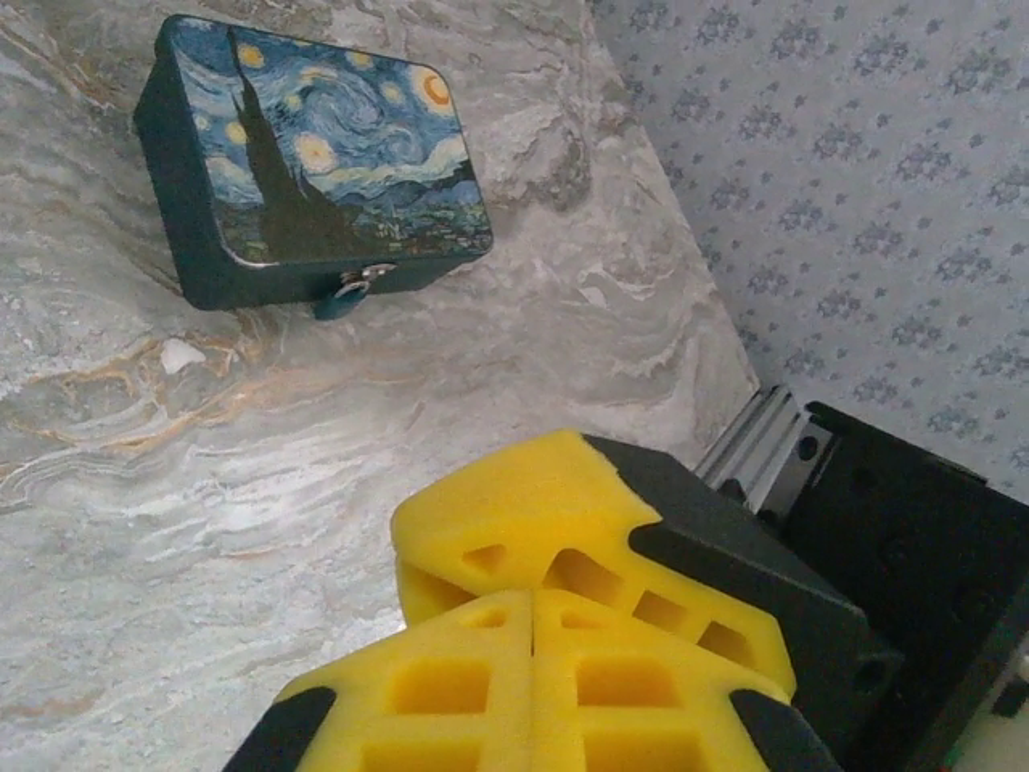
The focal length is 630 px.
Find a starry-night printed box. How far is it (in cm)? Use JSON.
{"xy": [309, 164], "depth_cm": 32.8}
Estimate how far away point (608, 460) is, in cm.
10.8
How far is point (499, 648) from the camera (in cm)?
7.2
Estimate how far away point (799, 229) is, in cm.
73.7
